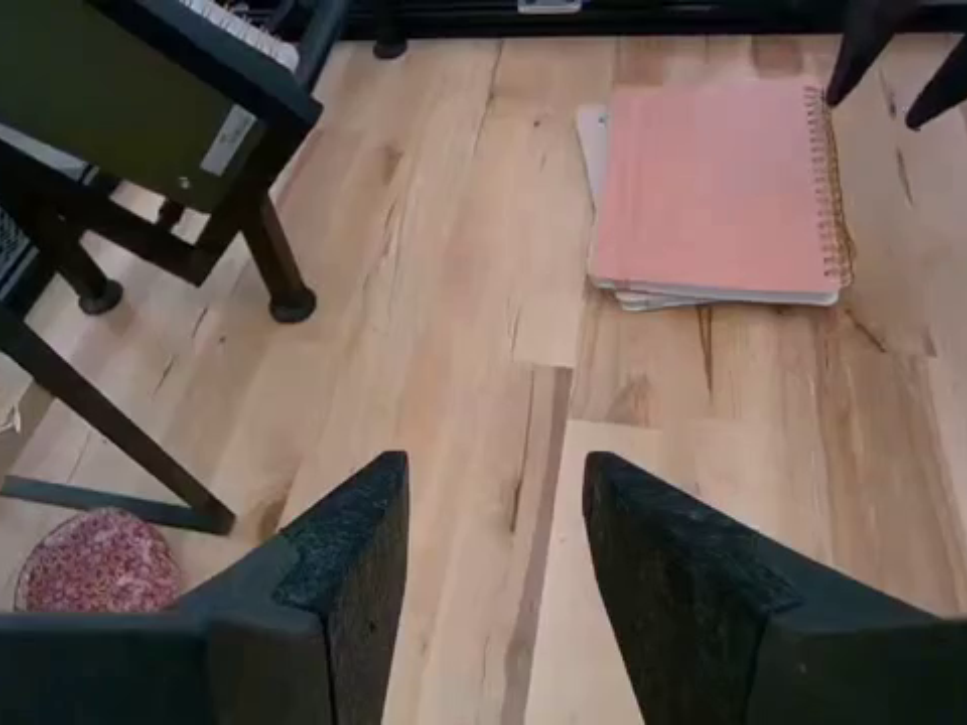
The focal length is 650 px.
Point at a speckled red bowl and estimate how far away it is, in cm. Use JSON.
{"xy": [99, 566], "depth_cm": 27.8}
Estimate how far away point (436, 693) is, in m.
0.270
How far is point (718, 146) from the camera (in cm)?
42.9
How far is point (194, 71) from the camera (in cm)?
26.7
